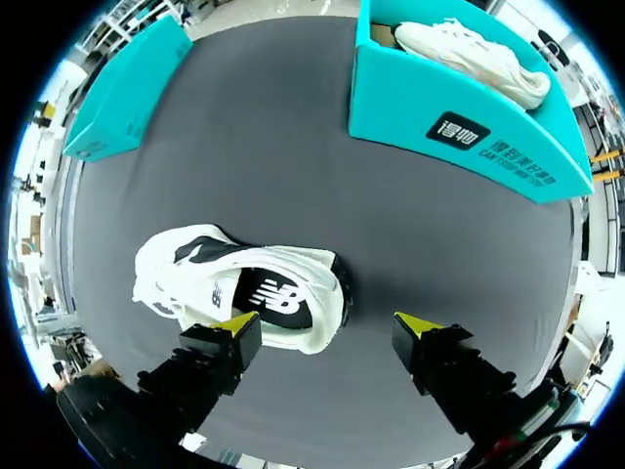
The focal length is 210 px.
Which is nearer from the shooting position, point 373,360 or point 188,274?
point 188,274

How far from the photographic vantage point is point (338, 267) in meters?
0.224

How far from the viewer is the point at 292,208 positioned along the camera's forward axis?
0.232 meters

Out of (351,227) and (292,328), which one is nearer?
(292,328)

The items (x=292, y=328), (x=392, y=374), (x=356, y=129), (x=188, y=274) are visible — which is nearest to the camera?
(x=188, y=274)

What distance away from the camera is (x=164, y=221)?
23.9 centimetres

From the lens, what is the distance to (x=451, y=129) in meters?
0.155

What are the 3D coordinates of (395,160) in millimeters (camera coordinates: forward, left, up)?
(226, -82, 96)

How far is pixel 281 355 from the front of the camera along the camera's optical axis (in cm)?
23.7

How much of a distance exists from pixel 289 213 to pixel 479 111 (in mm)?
225

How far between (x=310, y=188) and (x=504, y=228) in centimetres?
28.7

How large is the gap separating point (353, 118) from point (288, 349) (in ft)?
0.938

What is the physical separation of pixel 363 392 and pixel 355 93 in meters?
0.360

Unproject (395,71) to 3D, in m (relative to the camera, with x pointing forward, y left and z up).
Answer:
(0.107, -0.049, 0.124)

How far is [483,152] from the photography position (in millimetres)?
169

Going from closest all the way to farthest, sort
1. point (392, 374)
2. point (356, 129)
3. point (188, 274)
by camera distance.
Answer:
point (188, 274) < point (356, 129) < point (392, 374)

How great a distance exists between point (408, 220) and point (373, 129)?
112mm

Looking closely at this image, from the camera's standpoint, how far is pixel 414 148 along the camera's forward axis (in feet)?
0.702

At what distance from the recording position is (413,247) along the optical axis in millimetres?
228

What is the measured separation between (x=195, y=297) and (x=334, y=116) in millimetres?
257

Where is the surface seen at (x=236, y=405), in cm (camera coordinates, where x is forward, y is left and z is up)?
(24.3, 15.7, -28.4)

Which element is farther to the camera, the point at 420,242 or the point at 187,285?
the point at 420,242

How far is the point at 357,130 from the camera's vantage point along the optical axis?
210mm
